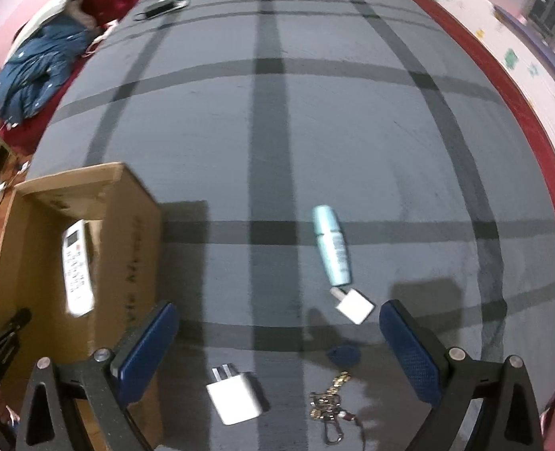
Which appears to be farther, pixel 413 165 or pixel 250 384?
pixel 413 165

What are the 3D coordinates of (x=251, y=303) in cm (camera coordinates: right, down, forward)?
(-2.7, 8.2, 24.9)

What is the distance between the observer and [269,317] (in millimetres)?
244

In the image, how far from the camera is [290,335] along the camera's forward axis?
0.24m

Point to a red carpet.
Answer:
(543, 139)

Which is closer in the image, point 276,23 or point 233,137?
point 233,137

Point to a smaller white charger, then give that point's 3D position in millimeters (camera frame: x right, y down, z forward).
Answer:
(354, 306), at (77, 80, 228)

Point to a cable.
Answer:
(166,2)

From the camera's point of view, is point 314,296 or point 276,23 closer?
point 314,296

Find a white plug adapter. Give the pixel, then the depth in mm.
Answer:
(235, 395), 202 mm

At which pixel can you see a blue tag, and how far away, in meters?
(343,354), 0.228 meters

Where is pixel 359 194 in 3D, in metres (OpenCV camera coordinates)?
(0.099, -0.037, 0.284)

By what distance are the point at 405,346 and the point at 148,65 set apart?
616 millimetres

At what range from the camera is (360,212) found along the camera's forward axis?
0.28m

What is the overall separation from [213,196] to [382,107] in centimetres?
28.9

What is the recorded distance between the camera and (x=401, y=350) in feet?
0.27

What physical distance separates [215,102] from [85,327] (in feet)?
1.24

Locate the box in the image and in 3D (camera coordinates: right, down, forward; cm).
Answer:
[134, 242], at (-14.0, 1.6, 21.0)

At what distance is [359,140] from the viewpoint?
1.016 feet

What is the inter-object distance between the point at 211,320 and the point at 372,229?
0.21 meters

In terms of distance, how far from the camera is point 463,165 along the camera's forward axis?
289 millimetres

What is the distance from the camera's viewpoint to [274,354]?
23.2 centimetres

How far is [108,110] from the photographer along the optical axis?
1.172 ft
